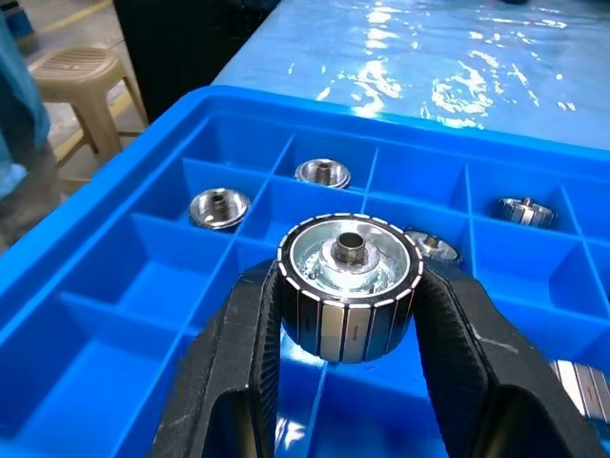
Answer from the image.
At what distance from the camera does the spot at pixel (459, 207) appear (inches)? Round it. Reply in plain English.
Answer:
The spot at pixel (459, 207) sits 9 inches from the camera.
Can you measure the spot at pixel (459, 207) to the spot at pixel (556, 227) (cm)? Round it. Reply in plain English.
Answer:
Taking depth into account, the spot at pixel (459, 207) and the spot at pixel (556, 227) are 5 centimetres apart.
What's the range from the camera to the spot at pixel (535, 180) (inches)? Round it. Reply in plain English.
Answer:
The estimated depth of the spot at pixel (535, 180) from the camera is 9 inches.
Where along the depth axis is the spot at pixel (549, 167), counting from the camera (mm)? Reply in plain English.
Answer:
Measured from the camera, the spot at pixel (549, 167) is 217 millimetres away.
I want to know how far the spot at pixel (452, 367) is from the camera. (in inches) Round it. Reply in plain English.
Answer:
The estimated depth of the spot at pixel (452, 367) from the camera is 3 inches.
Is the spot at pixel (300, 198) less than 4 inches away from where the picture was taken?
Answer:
no
